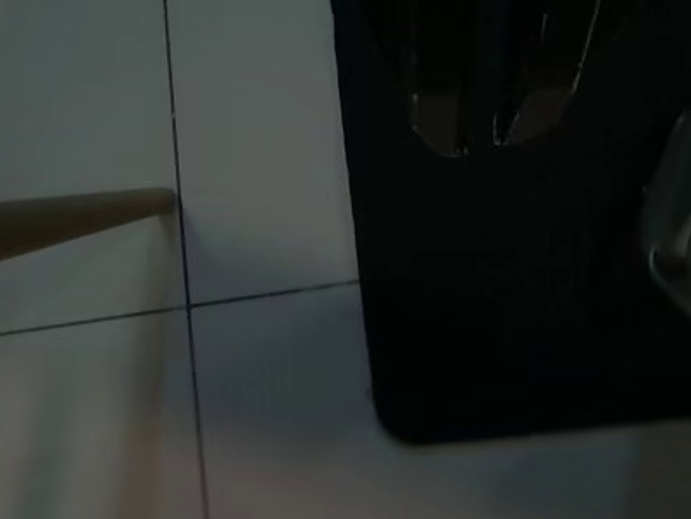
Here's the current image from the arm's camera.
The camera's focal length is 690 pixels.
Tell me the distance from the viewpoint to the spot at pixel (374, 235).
The depth is 608 millimeters.
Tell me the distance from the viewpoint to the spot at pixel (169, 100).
The depth is 680 millimeters.
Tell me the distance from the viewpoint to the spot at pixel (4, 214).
The depth is 447 millimeters.
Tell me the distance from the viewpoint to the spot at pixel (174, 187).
The depth is 671 millimeters.
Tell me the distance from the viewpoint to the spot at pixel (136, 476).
The depth is 667 millimeters.
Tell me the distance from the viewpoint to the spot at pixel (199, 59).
The depth is 674 millimeters.
